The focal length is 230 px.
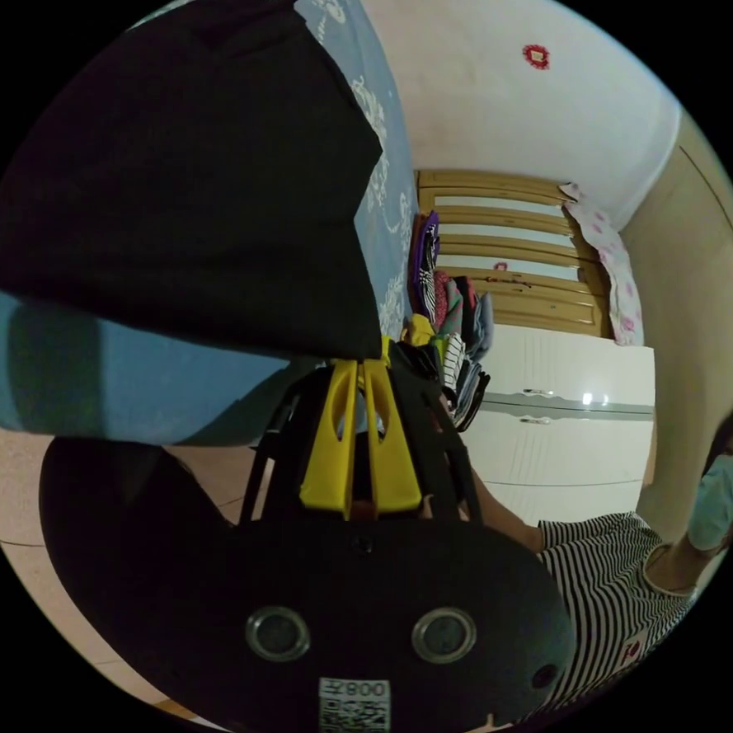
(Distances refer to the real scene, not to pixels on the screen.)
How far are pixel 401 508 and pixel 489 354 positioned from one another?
1.721 metres

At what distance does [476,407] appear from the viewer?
1.188 meters

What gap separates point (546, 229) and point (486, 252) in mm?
744

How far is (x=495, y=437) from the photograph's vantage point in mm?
1464

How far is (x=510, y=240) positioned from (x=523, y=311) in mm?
700

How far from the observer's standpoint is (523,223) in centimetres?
165.5

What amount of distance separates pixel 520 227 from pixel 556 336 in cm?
108.5

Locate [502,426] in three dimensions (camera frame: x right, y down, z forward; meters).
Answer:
(0.965, 0.419, 1.457)

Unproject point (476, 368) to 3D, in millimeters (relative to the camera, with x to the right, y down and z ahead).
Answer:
(623, 12, 1241)

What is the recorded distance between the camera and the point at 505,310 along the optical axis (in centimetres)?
162.0

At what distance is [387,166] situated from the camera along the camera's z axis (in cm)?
45.4

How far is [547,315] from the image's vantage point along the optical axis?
1.513m

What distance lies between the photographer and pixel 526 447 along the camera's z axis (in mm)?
1385

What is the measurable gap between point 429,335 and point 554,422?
135.4 cm

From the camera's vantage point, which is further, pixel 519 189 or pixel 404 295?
pixel 519 189

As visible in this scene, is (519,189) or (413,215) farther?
(519,189)

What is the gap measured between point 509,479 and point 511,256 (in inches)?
71.13

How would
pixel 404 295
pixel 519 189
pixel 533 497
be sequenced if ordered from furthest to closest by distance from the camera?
pixel 519 189 → pixel 533 497 → pixel 404 295

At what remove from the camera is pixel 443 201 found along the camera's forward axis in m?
1.902

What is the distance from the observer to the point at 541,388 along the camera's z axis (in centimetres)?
139.4

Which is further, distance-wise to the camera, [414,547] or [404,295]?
[404,295]

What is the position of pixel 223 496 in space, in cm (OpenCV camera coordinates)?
(-56.3, 51.4, 72.9)

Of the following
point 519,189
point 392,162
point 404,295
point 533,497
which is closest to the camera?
point 392,162
